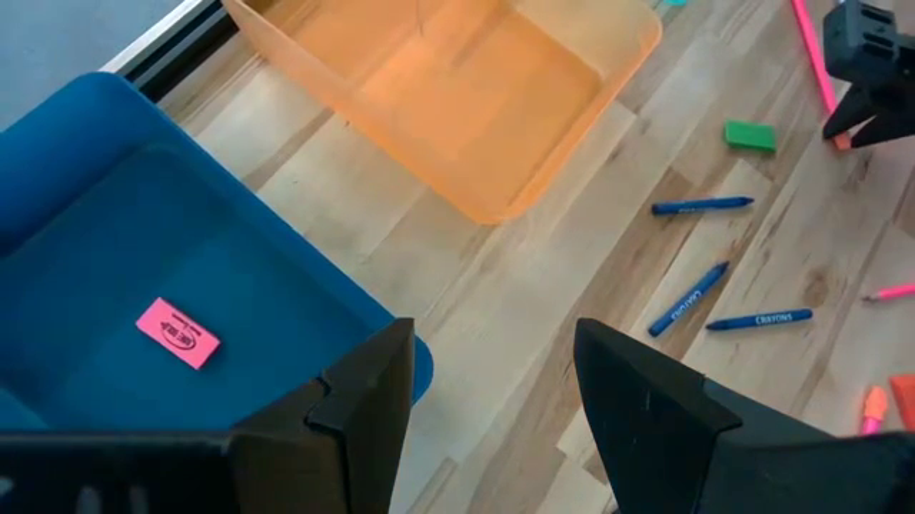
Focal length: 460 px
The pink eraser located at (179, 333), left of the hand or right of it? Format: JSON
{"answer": "left"}
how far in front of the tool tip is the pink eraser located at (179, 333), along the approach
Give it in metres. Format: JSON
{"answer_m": 0.154}
